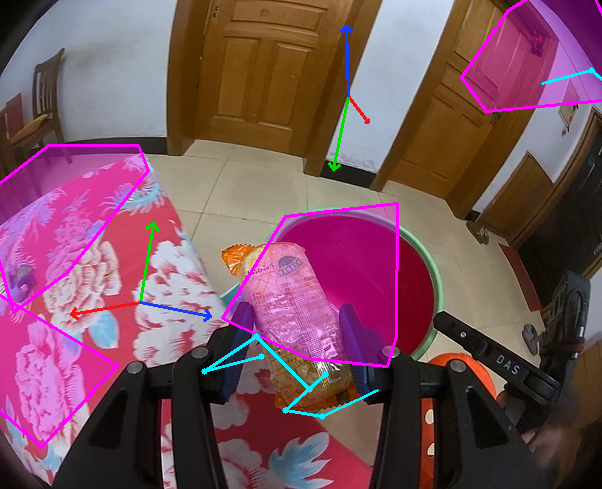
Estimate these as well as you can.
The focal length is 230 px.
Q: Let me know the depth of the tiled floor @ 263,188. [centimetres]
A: About 118.2 cm.
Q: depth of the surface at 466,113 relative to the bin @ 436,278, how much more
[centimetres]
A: About 83.4 cm.
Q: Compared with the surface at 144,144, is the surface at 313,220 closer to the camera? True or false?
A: True.
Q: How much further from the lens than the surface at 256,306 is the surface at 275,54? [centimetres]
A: About 84.4 cm.
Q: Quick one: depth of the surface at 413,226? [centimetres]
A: About 132.4 cm.
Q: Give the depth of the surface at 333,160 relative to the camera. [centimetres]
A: About 129.7 cm.
